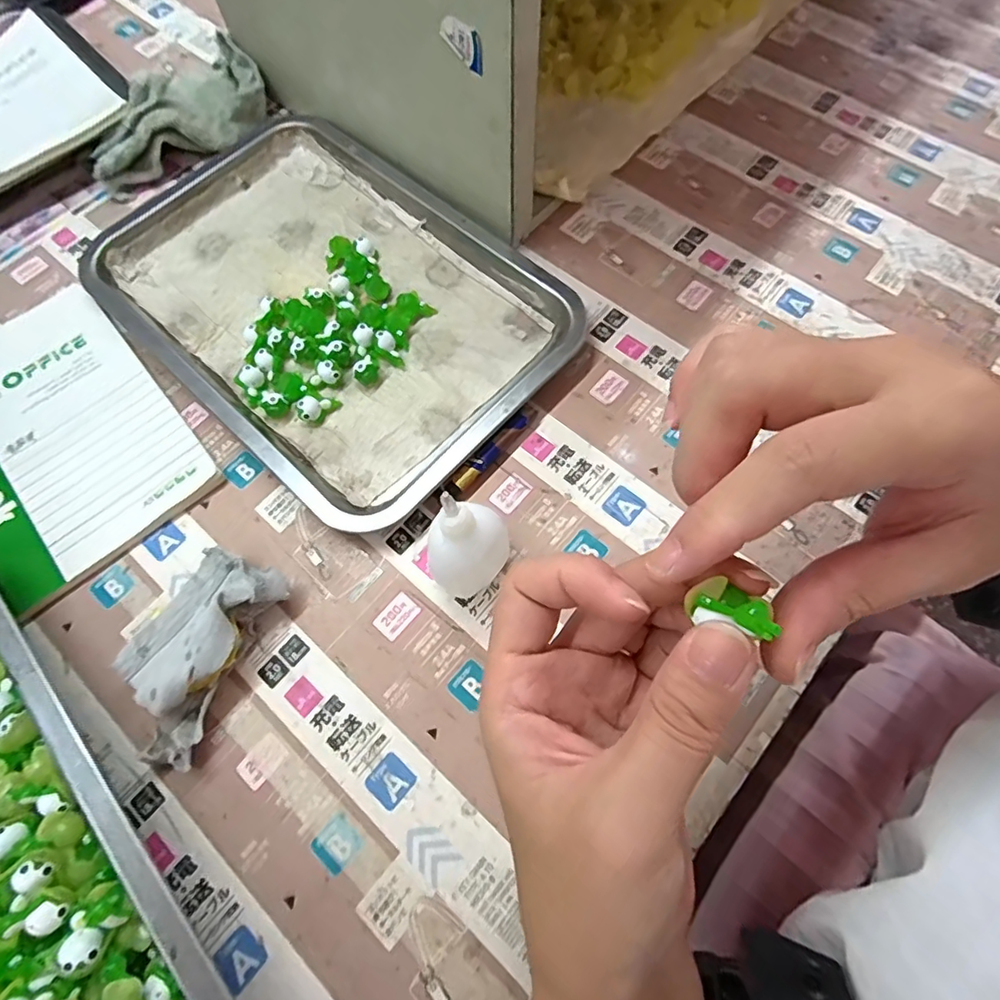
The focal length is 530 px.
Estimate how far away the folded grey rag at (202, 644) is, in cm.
27.3
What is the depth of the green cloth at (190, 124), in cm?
41.9
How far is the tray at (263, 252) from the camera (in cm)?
36.3
